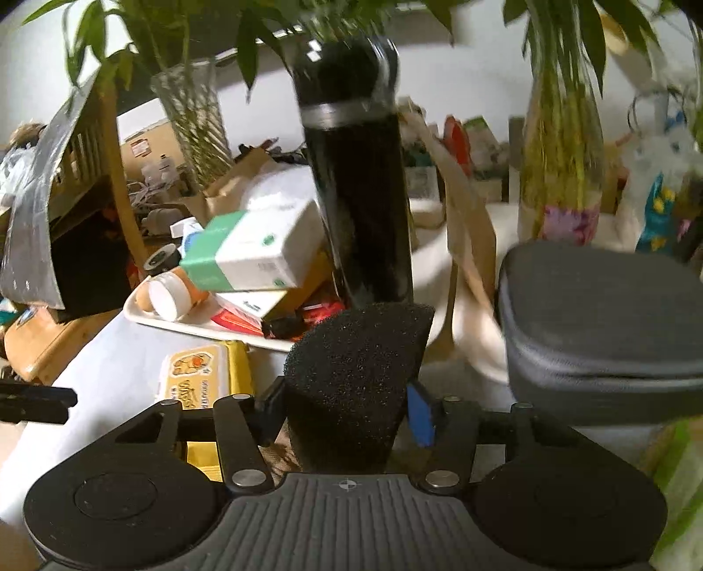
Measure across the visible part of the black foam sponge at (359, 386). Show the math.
Real size ≈ 4.9 cm
Edges: (284, 366), (407, 399)
Apparent size = sqrt((407 - 284)^2 + (399 - 366)^2) = 127 px
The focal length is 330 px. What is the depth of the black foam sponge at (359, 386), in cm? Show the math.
Distance from the camera = focal length * real size / apparent size = 330 * 4.9 / 127 = 12.7 cm
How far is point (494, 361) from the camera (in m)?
0.240
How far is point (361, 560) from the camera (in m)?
0.037
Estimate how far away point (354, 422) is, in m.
0.113
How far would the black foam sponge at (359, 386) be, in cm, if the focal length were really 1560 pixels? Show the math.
Distance from the camera = focal length * real size / apparent size = 1560 * 4.9 / 127 = 60.2 cm
